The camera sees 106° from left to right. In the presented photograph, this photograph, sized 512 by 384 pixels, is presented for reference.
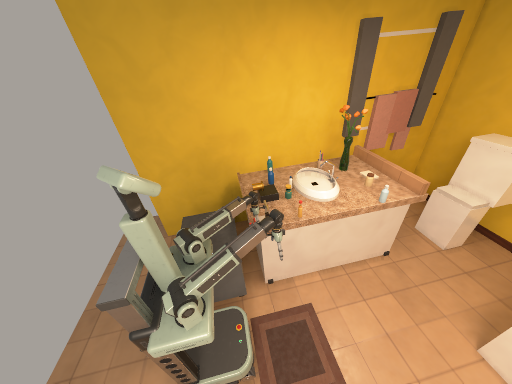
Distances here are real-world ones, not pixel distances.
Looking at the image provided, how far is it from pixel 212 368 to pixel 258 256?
122.2 centimetres

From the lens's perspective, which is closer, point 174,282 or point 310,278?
point 174,282

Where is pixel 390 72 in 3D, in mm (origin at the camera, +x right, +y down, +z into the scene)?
(1590, -1413, 2287)

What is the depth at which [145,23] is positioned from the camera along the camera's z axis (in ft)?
5.444

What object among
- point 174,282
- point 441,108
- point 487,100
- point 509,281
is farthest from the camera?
point 441,108

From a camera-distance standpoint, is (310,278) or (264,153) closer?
(310,278)

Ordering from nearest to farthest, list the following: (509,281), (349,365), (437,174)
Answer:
(349,365) < (509,281) < (437,174)

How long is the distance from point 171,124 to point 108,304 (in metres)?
1.847

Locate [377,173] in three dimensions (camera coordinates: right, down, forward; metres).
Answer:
(1.362, -0.207, 2.169)

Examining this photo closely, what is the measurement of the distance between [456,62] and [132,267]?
153.11 inches

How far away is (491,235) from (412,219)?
773 mm

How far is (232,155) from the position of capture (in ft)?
8.040

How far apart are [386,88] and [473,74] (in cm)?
97.2

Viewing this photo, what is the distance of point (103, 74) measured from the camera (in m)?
1.784

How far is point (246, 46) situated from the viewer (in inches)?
74.13

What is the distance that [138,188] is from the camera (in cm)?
66.8

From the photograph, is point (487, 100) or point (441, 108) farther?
point (441, 108)

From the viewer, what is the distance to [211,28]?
5.778 feet

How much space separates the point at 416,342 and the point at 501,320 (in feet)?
2.714

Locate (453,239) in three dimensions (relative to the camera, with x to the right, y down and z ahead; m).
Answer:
(2.289, 0.551, 2.243)

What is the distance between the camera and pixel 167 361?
1.090 metres

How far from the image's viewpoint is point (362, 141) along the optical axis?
2.720 m

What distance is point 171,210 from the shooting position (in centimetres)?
270.5
